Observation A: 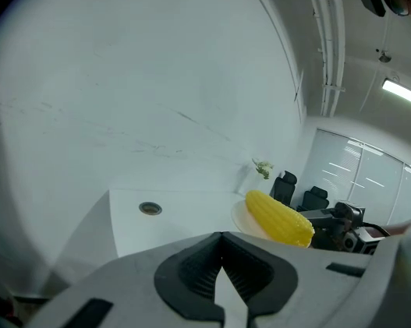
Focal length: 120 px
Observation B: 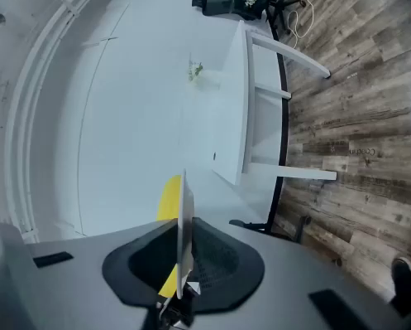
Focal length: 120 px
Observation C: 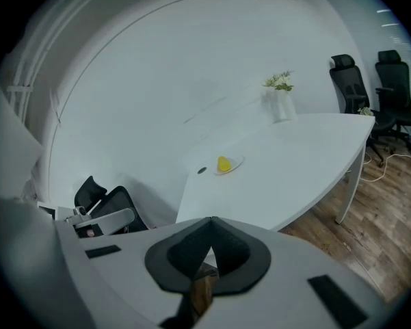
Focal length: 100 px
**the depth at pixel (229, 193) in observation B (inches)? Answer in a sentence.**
Along the camera's viewing axis, pixel (229, 193) in observation B is 48 inches out.

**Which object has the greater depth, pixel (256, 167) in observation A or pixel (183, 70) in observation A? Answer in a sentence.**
Comparing pixel (183, 70) in observation A and pixel (256, 167) in observation A, the more distant object is pixel (256, 167) in observation A.

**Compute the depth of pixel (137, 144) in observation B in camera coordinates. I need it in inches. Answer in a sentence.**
Looking through the camera, pixel (137, 144) in observation B is about 41 inches away.

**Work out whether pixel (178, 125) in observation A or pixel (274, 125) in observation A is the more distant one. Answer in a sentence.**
Between pixel (178, 125) in observation A and pixel (274, 125) in observation A, the object deeper in the scene is pixel (274, 125) in observation A.

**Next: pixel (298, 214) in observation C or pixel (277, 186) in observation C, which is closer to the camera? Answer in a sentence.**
Of pixel (298, 214) in observation C and pixel (277, 186) in observation C, the one in front from the camera's view is pixel (298, 214) in observation C.

